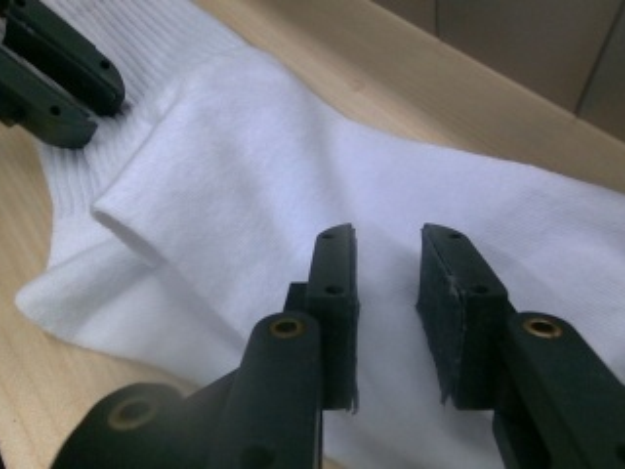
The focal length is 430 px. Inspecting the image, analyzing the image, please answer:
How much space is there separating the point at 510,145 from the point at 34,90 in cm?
14.9

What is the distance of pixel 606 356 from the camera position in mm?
79

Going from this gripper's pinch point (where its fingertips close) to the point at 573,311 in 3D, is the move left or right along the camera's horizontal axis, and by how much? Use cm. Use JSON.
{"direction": "right", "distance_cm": 3.6}

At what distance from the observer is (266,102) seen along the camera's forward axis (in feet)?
0.43

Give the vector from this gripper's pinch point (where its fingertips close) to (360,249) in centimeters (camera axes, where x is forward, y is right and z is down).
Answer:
(-0.9, -0.7, -0.5)

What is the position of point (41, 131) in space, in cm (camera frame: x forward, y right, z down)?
(14.7, -8.9, -3.4)

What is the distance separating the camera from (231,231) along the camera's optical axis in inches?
4.18

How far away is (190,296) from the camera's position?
104 millimetres

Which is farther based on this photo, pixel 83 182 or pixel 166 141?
pixel 83 182

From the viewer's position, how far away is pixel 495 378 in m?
0.07

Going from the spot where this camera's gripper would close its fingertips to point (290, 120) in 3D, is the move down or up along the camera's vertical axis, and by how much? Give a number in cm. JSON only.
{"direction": "up", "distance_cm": 4.2}

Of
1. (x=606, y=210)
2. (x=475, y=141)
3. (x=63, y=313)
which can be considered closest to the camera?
(x=606, y=210)

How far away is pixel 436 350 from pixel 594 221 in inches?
1.86

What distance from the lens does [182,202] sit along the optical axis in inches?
4.37

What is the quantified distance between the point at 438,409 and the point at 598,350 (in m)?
0.03

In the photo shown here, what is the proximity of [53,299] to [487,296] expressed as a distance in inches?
4.04

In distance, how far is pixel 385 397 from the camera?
0.08m

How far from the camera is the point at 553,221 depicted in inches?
3.66

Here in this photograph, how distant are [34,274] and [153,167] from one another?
2.45 inches

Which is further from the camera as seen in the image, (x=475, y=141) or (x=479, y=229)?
(x=475, y=141)

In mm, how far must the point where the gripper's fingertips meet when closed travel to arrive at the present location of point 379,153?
33

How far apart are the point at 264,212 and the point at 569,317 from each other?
0.242 ft

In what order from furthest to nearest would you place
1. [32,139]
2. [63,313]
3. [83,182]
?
[32,139] > [83,182] > [63,313]

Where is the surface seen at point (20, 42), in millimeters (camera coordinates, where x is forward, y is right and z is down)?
(146, -94, -63)

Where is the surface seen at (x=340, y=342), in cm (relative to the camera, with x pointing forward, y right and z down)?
(7.2, 0.5, 1.8)

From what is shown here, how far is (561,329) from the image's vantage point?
2.44 inches

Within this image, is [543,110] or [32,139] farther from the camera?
[32,139]
